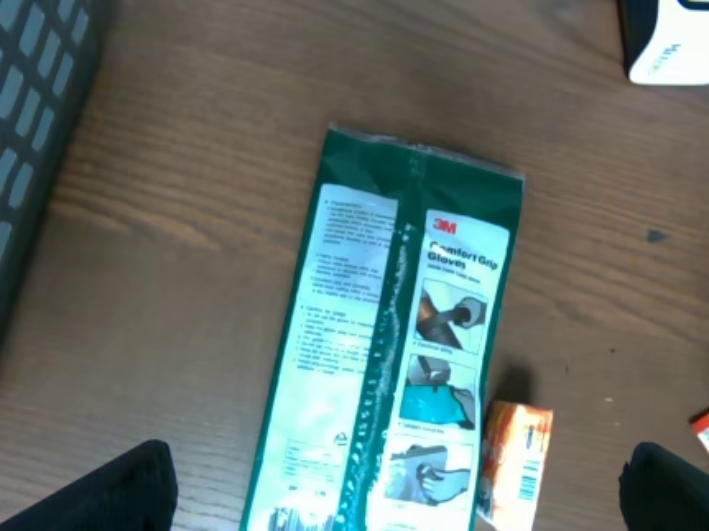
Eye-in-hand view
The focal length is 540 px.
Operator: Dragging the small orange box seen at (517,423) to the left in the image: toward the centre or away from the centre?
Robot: toward the centre
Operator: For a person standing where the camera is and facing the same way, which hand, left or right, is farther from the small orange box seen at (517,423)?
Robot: left
